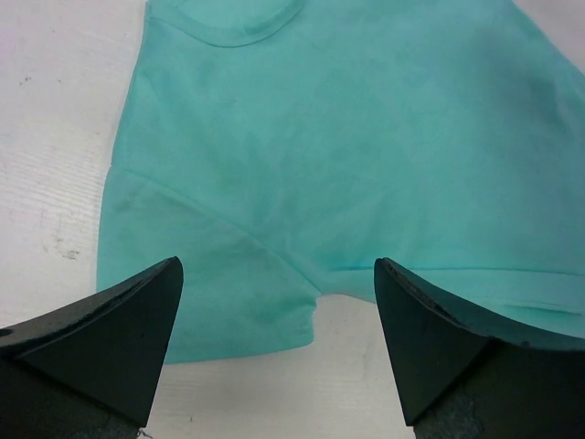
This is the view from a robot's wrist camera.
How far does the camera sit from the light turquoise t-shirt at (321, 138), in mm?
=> Close to 328 mm.
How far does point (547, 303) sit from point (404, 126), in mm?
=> About 276 mm apart.
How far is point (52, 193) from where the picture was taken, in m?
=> Depth: 0.241 m.
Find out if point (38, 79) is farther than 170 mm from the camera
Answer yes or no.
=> Yes
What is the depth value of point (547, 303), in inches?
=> About 16.6 in from the camera.
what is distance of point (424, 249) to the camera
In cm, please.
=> About 35.9 cm.
